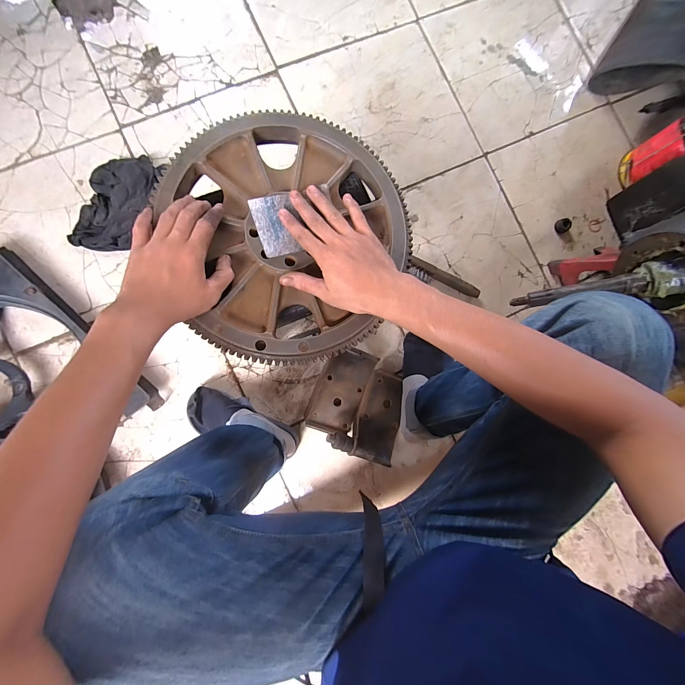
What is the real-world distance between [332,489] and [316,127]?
2.234 ft

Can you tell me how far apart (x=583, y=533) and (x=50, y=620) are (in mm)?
955

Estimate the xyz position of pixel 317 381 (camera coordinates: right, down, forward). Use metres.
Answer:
(-0.060, 0.091, 0.679)

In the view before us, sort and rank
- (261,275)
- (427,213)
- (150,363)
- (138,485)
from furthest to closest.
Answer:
(427,213)
(150,363)
(261,275)
(138,485)

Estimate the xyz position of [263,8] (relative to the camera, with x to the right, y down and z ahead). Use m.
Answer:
(-0.193, -0.821, 0.711)

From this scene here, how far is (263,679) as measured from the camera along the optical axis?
0.249 m

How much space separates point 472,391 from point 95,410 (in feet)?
1.425

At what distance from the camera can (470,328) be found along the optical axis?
27.1 centimetres

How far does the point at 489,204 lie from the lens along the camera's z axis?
2.413 ft

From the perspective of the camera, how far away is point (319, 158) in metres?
0.373

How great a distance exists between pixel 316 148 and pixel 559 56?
880 mm

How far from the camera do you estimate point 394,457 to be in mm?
683

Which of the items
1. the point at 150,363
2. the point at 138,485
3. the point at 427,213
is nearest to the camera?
the point at 138,485

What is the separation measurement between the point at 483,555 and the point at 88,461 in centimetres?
36.2

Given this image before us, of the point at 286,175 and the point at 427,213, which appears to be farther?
the point at 427,213

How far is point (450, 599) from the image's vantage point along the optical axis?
256 mm

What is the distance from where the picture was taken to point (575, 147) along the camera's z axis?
0.756m

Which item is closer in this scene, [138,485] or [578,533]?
[138,485]

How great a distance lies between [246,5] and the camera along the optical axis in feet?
2.325

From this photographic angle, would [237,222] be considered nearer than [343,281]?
No

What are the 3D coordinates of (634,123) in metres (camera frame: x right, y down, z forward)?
(0.779, -0.585, 0.771)

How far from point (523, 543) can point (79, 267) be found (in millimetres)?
958

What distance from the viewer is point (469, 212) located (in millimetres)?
731
